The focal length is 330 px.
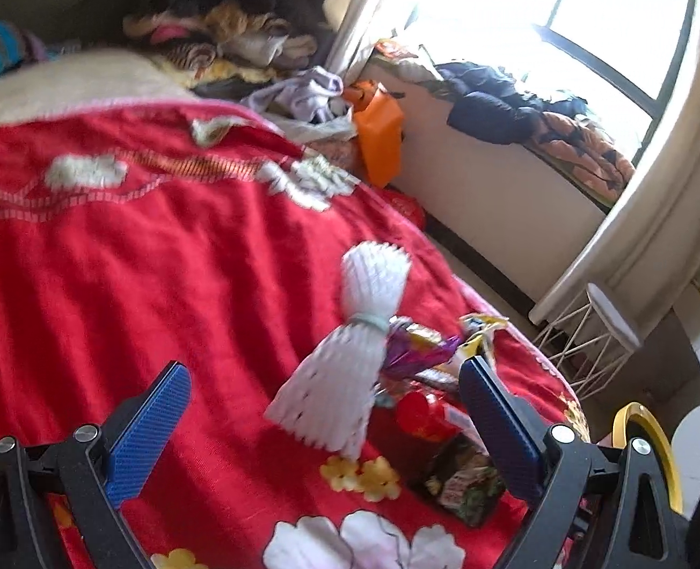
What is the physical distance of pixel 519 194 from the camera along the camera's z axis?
4.265ft

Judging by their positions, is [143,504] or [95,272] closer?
[143,504]

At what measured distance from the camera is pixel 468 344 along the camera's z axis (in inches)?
10.92

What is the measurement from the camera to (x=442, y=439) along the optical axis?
0.178 meters

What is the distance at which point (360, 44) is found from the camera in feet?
4.529

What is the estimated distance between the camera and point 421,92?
1393mm

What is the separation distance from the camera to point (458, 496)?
16.8 cm

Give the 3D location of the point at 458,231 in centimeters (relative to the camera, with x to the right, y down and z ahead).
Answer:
(53.6, -25.9, 155.6)

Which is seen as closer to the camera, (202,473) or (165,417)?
(165,417)

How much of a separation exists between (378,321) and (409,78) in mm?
1619

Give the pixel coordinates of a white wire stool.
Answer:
[594, 325]

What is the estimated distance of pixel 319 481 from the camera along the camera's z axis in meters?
0.154

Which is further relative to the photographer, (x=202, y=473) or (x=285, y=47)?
(x=285, y=47)

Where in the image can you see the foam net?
(347, 363)

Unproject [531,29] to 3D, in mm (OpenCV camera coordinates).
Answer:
(1217, -1593, 1393)

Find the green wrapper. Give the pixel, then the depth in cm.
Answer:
(460, 481), 17.0 cm

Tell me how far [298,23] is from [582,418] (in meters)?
1.806

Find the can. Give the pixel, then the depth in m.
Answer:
(420, 414), 0.178 m

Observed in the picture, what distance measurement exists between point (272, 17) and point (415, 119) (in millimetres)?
856

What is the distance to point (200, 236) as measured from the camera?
0.264 m

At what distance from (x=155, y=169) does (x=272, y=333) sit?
0.255 meters
